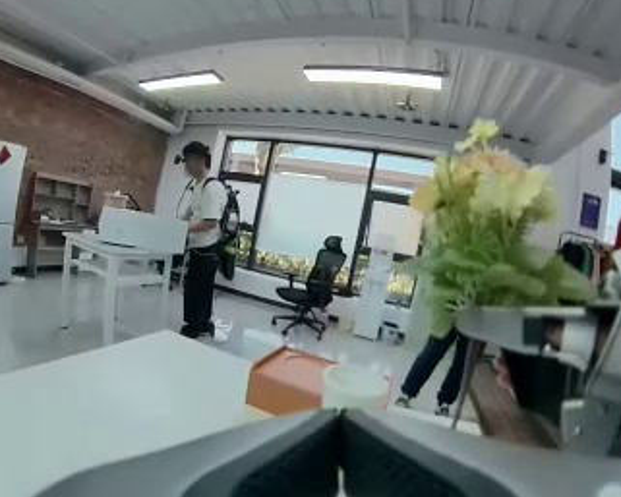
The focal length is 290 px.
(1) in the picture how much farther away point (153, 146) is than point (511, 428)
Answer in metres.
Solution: 3.14 m.
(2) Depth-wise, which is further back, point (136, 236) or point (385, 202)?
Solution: Point (385, 202).
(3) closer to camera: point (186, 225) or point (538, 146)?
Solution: Point (186, 225).
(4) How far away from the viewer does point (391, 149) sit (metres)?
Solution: 3.91 m.
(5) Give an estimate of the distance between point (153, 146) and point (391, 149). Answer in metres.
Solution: 3.90 m.
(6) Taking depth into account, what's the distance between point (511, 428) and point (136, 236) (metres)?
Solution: 2.90 m.
